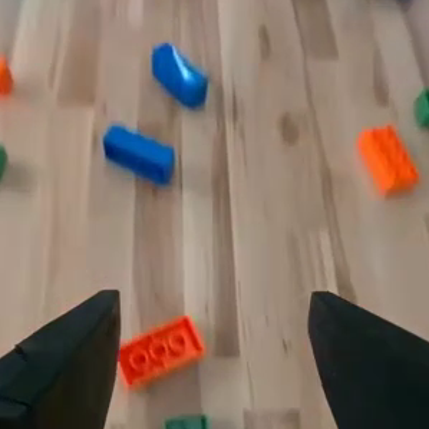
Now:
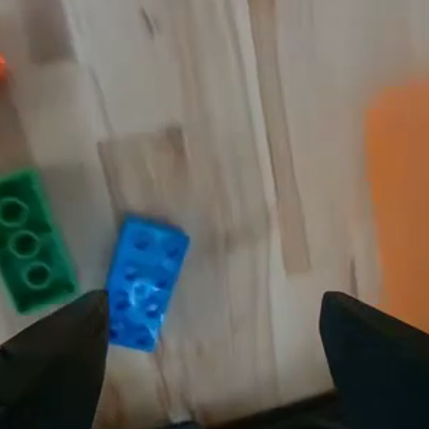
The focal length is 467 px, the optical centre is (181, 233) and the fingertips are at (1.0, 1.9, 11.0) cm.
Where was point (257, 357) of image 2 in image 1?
out of view
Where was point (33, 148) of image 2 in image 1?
[204, 405]
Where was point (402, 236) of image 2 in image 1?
out of view
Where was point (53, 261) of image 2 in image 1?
out of view
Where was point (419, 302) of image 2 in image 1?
out of view
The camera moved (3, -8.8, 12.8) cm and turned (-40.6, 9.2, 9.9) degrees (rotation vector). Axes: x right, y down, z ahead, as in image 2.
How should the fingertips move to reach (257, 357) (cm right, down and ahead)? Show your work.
In image 1: out of view, so can't triangulate
Depth by eye ≈ 28.0 cm
Right of the camera = (x - centre x) × depth / focal length = (257 - 181) × 28.0 / 467 = 4.6 cm
Down from the camera = (y - centre y) × depth / focal length = (357 - 233) × 28.0 / 467 = 7.4 cm
From the fingertips = (right, down, depth) - fingertips = (4.6, 7.4, 28.0) - (1.0, 1.9, 11.0) = (3.6, 5.5, 17.0) cm
Between the fingers? no
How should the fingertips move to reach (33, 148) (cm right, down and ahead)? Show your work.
In image 1: (204, 405)
Lens distortion: small
Without the rotation = (204, 405) rotated by (40.6, -9.2, -9.9) degrees = (125, 61)
Disparity in x = 125 - 33 = 92 px
Pixels from centre = 125 - 181 = -56 px
Depth = (focal length × move right - pixels from centre × move ahead) / disparity = (467 × 3 - (-56) × 12.8) / 92 = (1401 - (-716.8)) / 92 = 2117.8 / 92 = 23.0 cm
Right of the camera = (x - centre x) × depth / focal length = (33 - 181) × 23.0 / 467 = -7.3 cm
Down from the camera = (y - centre y) × depth / focal length = (148 - 233) × 23.0 / 467 = -4.2 cm
From the fingertips = (right, down, depth) - fingertips = (-7.3, -4.2, 23.0) - (1.0, 1.9, 11.0) = (-8.3, -6.1, 12.0) cm
Between the fingers? no
